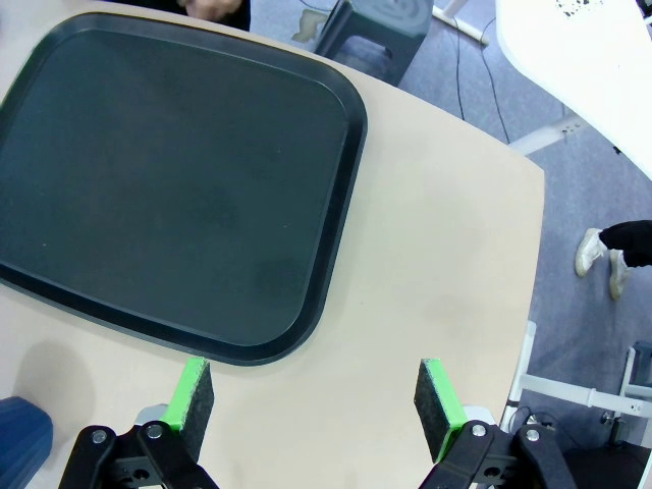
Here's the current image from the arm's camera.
What distance separates the surface at (164, 474) from the camera?
[a] 14.0cm
[b] 7.3cm
[c] 27.2cm
[d] 3.8cm
[b] 7.3cm

Which is closer to where the photo was taken from, the surface at (421, 267) or the surface at (546, 94)?
[a] the surface at (421, 267)
[b] the surface at (546, 94)
[a] the surface at (421, 267)

From where the camera stands, is the surface at (537, 389) or the surface at (554, 228) closer?
[a] the surface at (554, 228)
[b] the surface at (537, 389)
[b] the surface at (537, 389)

